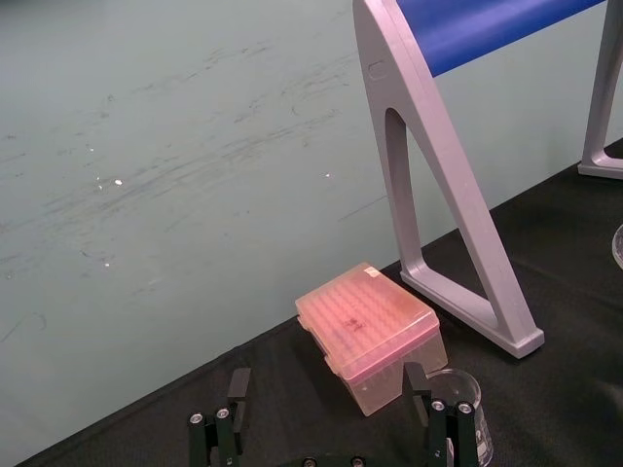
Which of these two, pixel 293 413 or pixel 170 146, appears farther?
pixel 170 146

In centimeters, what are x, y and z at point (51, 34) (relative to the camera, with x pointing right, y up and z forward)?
(-36.9, 27.9, 53.5)

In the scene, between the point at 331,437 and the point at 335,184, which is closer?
the point at 331,437

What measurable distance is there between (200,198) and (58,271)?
0.841ft

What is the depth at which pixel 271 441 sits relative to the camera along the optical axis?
30.0 cm

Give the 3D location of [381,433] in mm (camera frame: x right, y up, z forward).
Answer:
(46, -138, 265)

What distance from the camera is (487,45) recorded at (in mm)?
270

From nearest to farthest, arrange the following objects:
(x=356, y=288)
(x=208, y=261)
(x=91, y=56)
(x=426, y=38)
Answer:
(x=426, y=38)
(x=356, y=288)
(x=91, y=56)
(x=208, y=261)

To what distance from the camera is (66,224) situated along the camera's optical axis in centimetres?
60.8

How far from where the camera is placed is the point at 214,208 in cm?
66.6

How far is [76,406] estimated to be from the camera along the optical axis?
2.315ft

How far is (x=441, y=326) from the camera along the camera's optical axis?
1.081ft

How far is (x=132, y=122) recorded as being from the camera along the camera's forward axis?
59.4 centimetres

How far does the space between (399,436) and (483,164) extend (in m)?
0.68

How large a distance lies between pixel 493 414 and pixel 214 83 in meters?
0.58

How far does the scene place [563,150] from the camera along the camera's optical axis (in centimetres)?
85.1

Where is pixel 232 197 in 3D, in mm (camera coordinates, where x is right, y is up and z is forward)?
(-143, 64, 670)

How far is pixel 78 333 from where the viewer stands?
666mm

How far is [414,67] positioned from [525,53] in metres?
0.64

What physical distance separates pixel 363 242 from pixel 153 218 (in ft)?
1.27

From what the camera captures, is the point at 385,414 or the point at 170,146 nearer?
the point at 385,414

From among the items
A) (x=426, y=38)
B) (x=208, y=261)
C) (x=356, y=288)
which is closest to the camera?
(x=426, y=38)

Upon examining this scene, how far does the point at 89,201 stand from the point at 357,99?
1.568 feet
